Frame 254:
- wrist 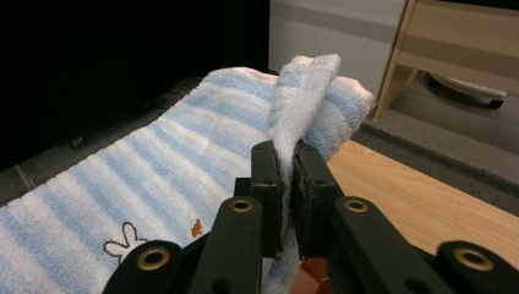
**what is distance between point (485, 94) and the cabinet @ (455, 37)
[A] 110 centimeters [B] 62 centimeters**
B

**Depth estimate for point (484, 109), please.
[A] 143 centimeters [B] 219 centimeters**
A

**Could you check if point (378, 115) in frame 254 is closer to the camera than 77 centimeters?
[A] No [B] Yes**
A

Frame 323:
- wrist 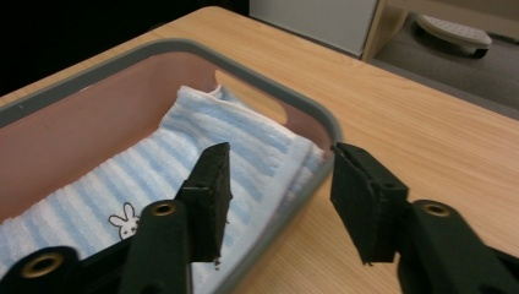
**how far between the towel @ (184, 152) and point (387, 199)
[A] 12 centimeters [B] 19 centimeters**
B

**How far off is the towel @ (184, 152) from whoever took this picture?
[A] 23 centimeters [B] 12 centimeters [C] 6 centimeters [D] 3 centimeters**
A

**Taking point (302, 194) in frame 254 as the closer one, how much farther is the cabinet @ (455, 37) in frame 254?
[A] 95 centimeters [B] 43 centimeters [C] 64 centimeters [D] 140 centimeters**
A

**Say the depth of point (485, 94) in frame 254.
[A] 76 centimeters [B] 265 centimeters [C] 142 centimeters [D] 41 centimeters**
C

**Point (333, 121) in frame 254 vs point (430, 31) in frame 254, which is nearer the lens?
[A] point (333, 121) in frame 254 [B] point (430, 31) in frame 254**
A

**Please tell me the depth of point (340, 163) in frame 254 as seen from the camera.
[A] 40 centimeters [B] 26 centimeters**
A

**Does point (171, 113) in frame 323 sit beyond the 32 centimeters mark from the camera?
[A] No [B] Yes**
A

